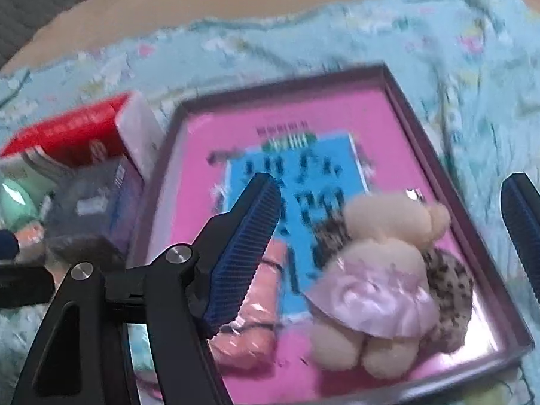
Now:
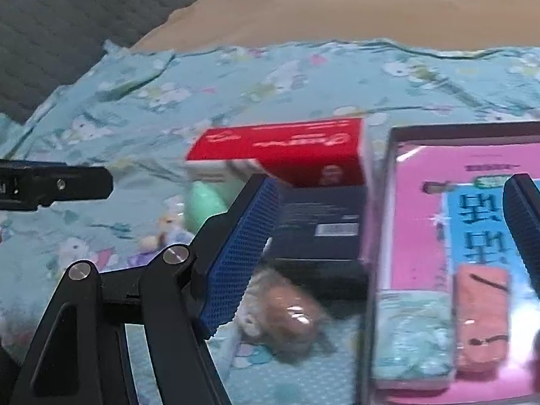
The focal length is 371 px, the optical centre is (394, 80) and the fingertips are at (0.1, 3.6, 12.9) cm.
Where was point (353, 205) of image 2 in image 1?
[109, 179]
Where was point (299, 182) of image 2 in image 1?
[78, 164]
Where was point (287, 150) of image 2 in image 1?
[64, 133]
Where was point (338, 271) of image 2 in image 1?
[90, 247]
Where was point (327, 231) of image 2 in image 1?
[84, 207]
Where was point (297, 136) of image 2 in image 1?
[75, 119]
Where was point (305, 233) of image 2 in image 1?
[72, 211]
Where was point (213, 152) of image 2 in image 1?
[15, 148]
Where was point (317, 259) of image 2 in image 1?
[75, 236]
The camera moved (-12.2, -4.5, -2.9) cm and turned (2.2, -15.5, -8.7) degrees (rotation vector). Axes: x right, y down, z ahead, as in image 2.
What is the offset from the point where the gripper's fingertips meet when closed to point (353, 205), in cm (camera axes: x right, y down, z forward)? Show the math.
Match in image 1: (109, 179)
Lens distortion: too large to triangulate
Depth by eye ≈ 27.8 cm
Right of the camera ≈ -3.2 cm
Down from the camera ≈ 9.8 cm
Offset = (right, down, depth) − fingertips = (-3.2, 9.8, 27.8) − (0.1, 3.6, 12.9) = (-3.3, 6.2, 14.9) cm
Between the fingers? no
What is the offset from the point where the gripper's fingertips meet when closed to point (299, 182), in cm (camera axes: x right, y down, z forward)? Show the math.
Match in image 1: (78, 164)
Lens distortion: too large to triangulate
Depth by eye ≈ 30.8 cm
Right of the camera ≈ -8.3 cm
Down from the camera ≈ 8.9 cm
Offset = (right, down, depth) − fingertips = (-8.3, 8.9, 30.8) − (0.1, 3.6, 12.9) = (-8.4, 5.3, 17.9) cm
Between the fingers? no
